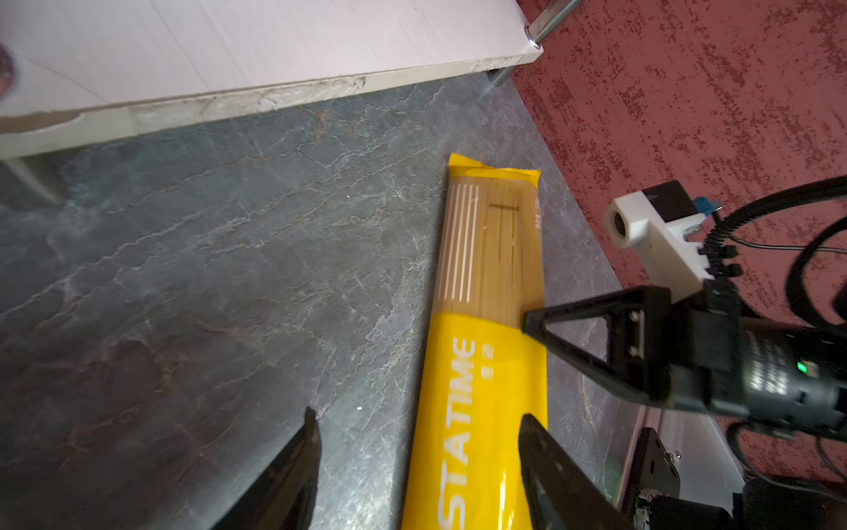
Operator: Exercise: find the lateral displacement from the fingertips to the yellow spaghetti pack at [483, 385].
Robot: The off-center distance of the yellow spaghetti pack from the gripper centerline is 44 mm right.
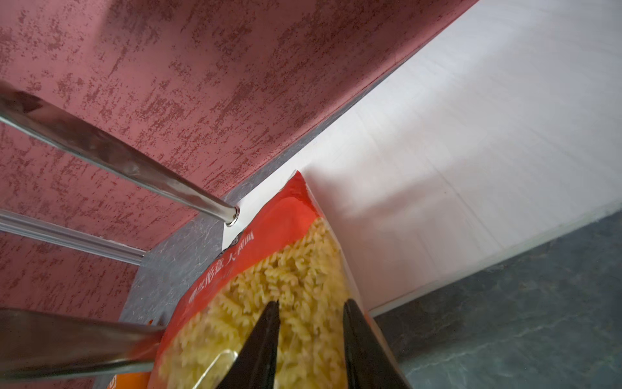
Operator: Exercise: find the lateral displacement from the fingertips to the wide red short-pasta bag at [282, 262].
Robot: The off-center distance of the wide red short-pasta bag from the gripper centerline is 16 mm left.
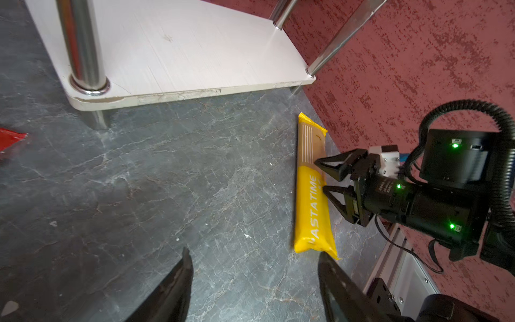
Operator: Exercise: find the lateral displacement from the fingertips to the yellow spaghetti pack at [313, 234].
Robot: The off-center distance of the yellow spaghetti pack from the gripper centerline is 98 mm right.
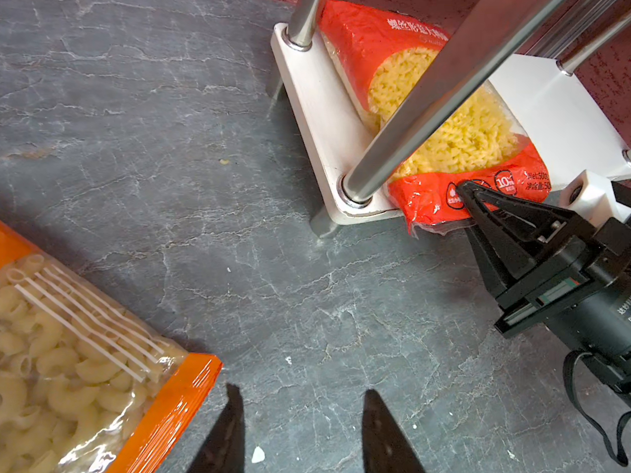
Operator: Exercise: find the lateral displacement from the fingertips to the orange pasta bag at [11, 402].
Robot: The off-center distance of the orange pasta bag at [11, 402] from the gripper centerline is 143 mm left.
